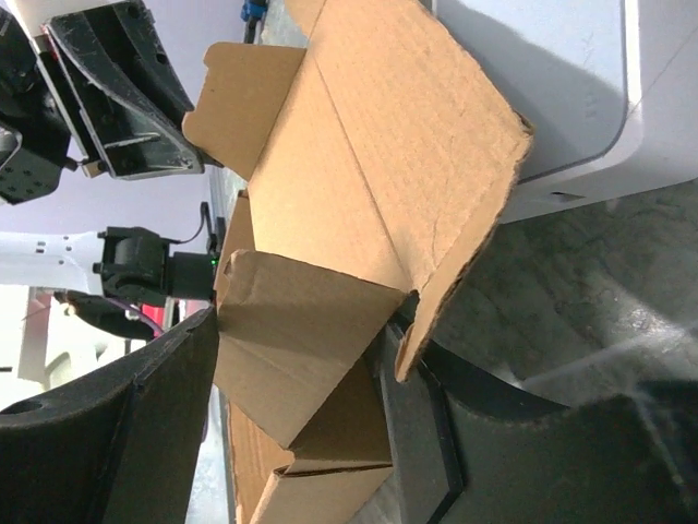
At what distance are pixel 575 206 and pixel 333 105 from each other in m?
0.105

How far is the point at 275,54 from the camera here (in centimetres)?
23.4

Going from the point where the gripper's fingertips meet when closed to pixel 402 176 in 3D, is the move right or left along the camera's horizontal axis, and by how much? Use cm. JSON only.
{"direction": "right", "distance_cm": 3.1}

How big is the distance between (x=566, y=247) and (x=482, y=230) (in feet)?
0.147

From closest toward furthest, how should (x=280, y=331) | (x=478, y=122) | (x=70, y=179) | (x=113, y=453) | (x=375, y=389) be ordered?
(x=113, y=453)
(x=478, y=122)
(x=280, y=331)
(x=375, y=389)
(x=70, y=179)

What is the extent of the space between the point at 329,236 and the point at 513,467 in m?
0.132

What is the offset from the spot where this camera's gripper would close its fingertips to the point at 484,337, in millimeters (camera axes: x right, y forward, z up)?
(60, 9, -7)

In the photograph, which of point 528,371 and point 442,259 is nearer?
point 442,259

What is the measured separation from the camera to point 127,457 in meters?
0.075

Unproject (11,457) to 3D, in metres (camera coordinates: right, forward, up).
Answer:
(-0.035, 0.046, -0.020)

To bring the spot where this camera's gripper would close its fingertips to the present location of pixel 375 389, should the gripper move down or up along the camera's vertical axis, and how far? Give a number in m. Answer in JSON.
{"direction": "down", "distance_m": 0.038}

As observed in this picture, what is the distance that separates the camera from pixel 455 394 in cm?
7.8

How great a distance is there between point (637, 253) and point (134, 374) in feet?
0.371

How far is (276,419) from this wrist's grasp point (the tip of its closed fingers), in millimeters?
36

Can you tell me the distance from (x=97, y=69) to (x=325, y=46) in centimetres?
14.7

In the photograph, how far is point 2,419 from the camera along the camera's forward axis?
0.055 metres

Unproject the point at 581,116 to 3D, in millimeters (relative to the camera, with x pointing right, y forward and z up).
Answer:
(49, 103, 31)

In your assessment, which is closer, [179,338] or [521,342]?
[179,338]

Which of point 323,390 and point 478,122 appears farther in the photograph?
point 323,390

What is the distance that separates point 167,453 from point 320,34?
0.639ft

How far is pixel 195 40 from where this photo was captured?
27.67 inches

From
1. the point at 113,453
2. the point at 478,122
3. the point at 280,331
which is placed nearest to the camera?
the point at 113,453

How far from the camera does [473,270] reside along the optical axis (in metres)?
0.165

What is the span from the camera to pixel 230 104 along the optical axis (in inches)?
9.85

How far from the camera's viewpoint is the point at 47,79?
28.3 cm

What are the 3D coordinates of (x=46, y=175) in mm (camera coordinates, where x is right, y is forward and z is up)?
(-259, 385, 74)

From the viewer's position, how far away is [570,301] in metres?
0.128
